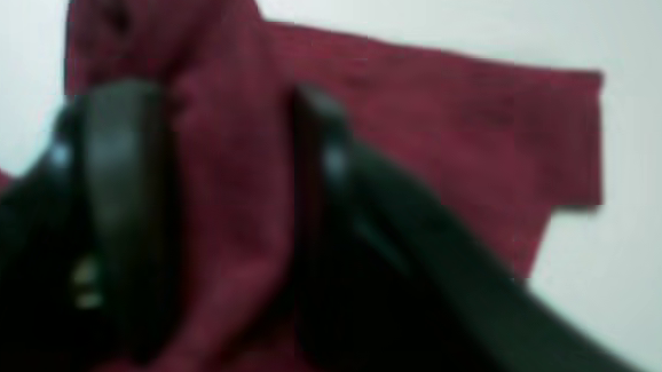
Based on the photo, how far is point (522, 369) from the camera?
0.204 feet

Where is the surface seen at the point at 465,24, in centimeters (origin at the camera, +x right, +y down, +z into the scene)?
(2.5, -3.2, 12.9)

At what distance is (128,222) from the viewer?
0.083 meters

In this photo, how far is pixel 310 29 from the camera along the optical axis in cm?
12.6

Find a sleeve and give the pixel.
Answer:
(496,132)

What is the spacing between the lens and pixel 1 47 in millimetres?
112

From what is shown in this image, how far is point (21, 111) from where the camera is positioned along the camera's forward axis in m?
0.112

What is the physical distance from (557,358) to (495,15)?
0.084m

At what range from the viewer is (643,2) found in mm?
136

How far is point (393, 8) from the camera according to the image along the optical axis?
0.419ft

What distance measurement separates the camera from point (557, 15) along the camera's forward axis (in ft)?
0.435

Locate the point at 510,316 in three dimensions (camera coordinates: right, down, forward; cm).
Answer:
(1.8, 1.4, 7.0)
